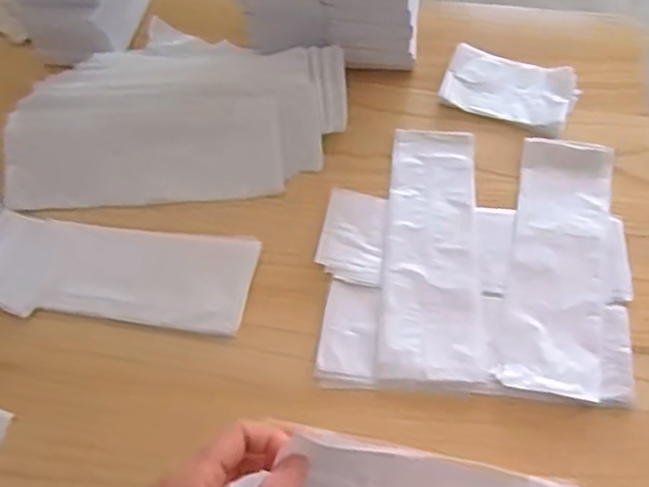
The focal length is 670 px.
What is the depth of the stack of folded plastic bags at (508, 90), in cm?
69.5
